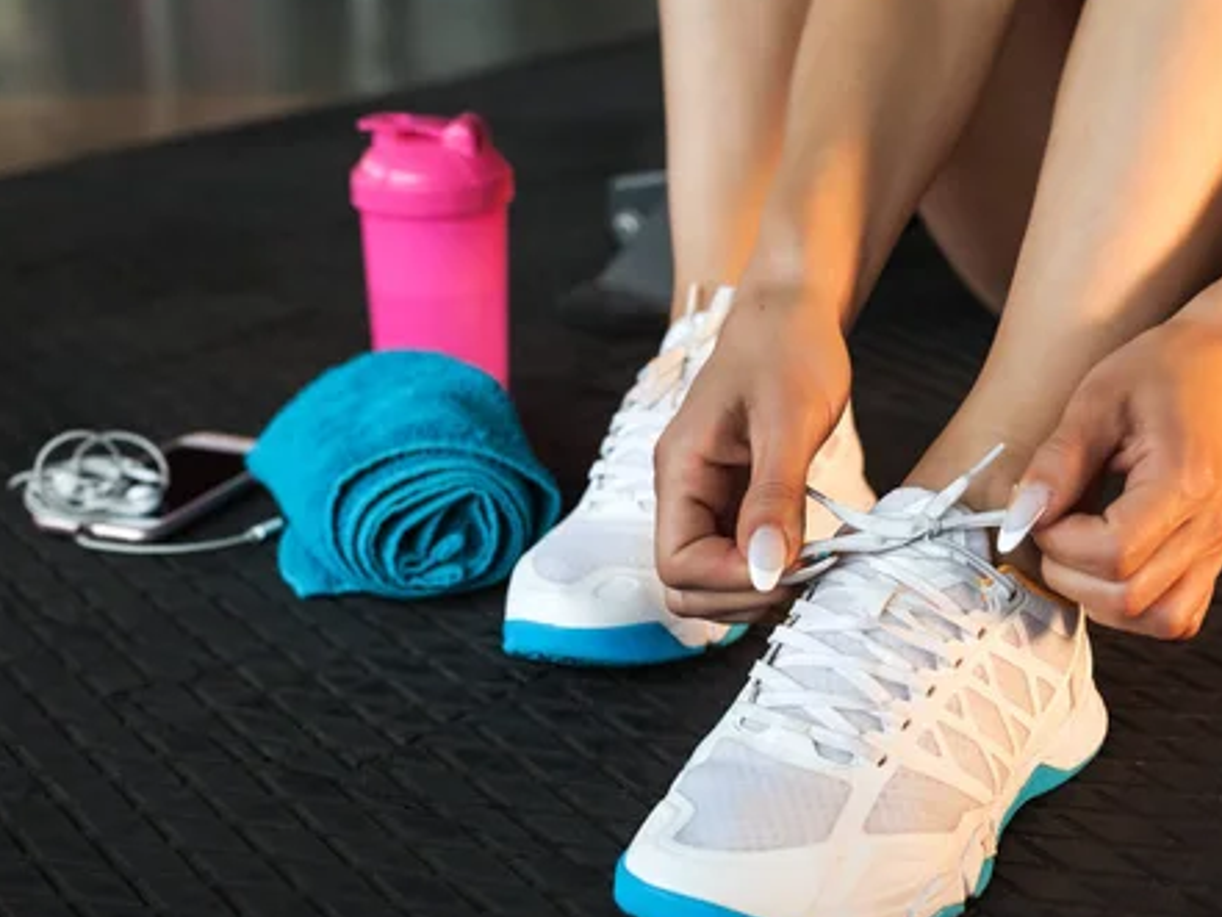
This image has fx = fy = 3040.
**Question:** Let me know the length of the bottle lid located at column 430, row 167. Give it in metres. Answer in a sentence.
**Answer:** Lengthwise, the bottle lid located at column 430, row 167 comes in at around 0.10m.

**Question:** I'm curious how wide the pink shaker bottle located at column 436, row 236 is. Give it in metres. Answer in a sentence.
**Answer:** Side to side, the width of the pink shaker bottle located at column 436, row 236 is about 0.09m.

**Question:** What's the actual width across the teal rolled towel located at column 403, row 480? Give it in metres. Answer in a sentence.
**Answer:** The breadth of the teal rolled towel located at column 403, row 480 is about 0.18m.

